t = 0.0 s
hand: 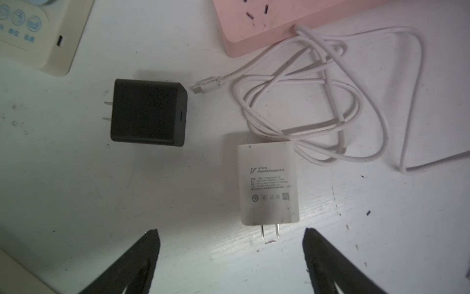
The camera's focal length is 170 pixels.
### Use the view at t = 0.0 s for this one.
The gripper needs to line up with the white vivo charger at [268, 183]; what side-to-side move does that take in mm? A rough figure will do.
28 mm right

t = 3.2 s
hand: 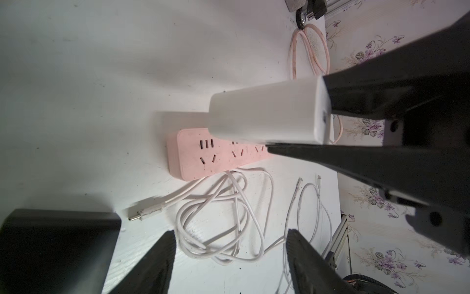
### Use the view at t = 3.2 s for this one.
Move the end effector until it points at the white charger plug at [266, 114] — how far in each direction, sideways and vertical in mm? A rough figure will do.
16 mm right / 66 mm up

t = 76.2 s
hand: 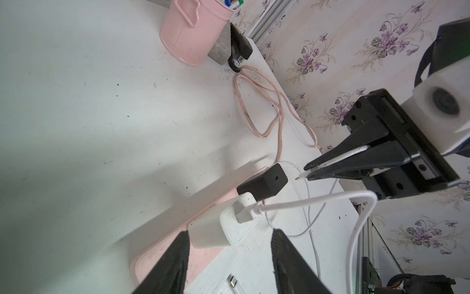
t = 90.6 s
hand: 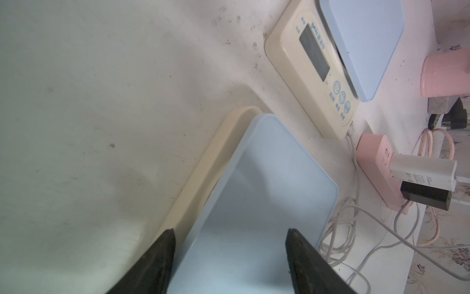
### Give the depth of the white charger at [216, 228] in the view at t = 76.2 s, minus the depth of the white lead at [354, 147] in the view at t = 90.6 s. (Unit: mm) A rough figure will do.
-108 mm

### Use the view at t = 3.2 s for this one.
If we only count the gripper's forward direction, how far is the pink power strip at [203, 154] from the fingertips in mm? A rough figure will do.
74 mm

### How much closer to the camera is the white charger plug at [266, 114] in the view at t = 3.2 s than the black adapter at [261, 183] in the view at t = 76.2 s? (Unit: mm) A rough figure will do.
121 mm

